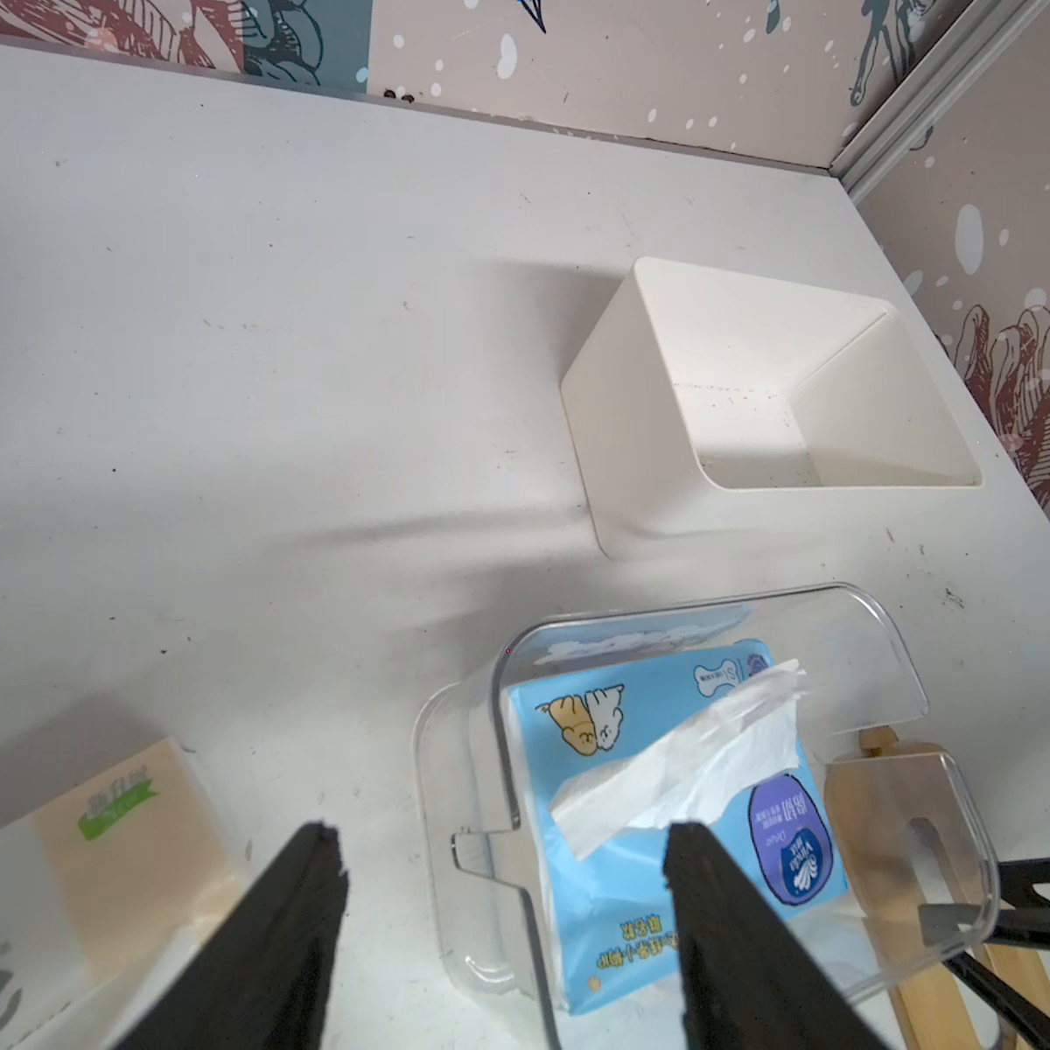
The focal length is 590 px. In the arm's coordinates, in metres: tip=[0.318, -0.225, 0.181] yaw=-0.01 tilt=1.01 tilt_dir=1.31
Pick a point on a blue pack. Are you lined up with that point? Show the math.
Blue pack: pixel (591, 716)
Spot straight below the gripper: (352, 851)
Error right in the picture ≈ 0.076 m
Error up in the picture ≈ 0.042 m
Picture right, in the arm's axes = (cos(yaw), sin(yaw)) = (cos(-0.01), sin(-0.01)) = (1.000, -0.010)
Picture up, in the arm's axes = (-sin(yaw), cos(yaw)) = (0.010, 1.000)
Move = error right × picture right + error up × picture up = 0.076 × (1.000, -0.010) + 0.042 × (0.010, 1.000) = (0.076, 0.041) m
Target = tip + move = (0.318, -0.225) + (0.076, 0.041) = (0.394, -0.184) m
Length of the move = √(0.076² + 0.041²) = 0.086 m
Lined up (within 0.02 m)? 0.086 ≥ 0.02, so no
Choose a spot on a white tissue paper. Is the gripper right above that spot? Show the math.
White tissue paper: pixel (667, 785)
Spot straight below the gripper: (352, 851)
Error right in the picture ≈ 0.083 m
Error up in the picture ≈ 0.017 m
Picture right, in the arm's axes = (cos(yaw), sin(yaw)) = (cos(-0.01), sin(-0.01)) = (1.000, -0.010)
Picture up, in the arm's axes = (-sin(yaw), cos(yaw)) = (0.010, 1.000)
Move = error right × picture right + error up × picture up = 0.083 × (1.000, -0.010) + 0.017 × (0.010, 1.000) = (0.083, 0.016) m
Target = tip + move = (0.318, -0.225) + (0.083, 0.016) = (0.401, -0.209) m
Length of the move = √(0.083² + 0.016²) = 0.085 m
Lined up (within 0.02 m)? 0.085 ≥ 0.02, so no
